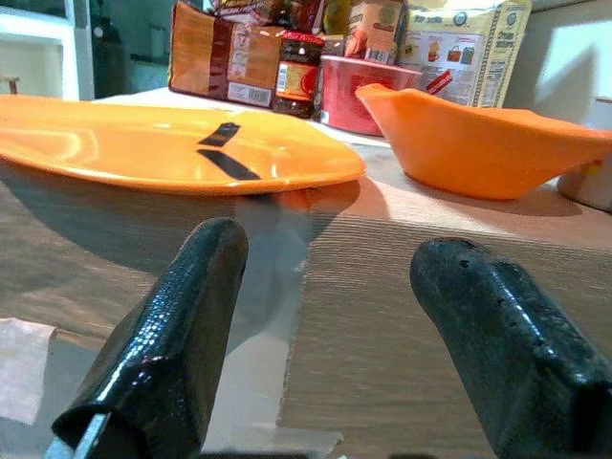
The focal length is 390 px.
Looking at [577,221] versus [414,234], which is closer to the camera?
[414,234]

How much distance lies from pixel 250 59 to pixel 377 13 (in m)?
0.206

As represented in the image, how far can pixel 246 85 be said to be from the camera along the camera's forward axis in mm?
601

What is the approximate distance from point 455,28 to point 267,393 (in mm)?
511

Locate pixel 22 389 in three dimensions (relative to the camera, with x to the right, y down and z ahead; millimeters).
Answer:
(-167, 94, 219)

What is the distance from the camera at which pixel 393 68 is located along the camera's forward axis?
465mm

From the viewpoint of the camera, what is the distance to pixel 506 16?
19.41 inches

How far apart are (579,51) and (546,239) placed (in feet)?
1.474

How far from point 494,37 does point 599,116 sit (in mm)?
238

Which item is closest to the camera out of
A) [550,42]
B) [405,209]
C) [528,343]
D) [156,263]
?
[528,343]

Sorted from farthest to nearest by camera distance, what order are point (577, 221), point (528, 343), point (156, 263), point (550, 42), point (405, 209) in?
1. point (550, 42)
2. point (577, 221)
3. point (405, 209)
4. point (156, 263)
5. point (528, 343)

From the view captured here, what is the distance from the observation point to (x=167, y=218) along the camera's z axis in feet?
0.617

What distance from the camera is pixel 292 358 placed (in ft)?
0.821

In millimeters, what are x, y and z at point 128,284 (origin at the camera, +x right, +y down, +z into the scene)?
(-96, 30, 200)

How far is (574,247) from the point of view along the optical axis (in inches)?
8.69

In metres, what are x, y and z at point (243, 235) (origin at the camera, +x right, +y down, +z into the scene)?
(-0.017, 0.002, 0.099)

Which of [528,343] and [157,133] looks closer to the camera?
[528,343]

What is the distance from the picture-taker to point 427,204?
0.809 feet

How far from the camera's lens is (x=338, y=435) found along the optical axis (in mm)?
291

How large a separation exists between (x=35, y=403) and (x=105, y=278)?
3.67 inches

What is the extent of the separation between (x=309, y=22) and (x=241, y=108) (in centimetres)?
16.5

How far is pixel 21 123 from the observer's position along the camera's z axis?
0.759 ft

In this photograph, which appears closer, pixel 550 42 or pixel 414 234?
pixel 414 234
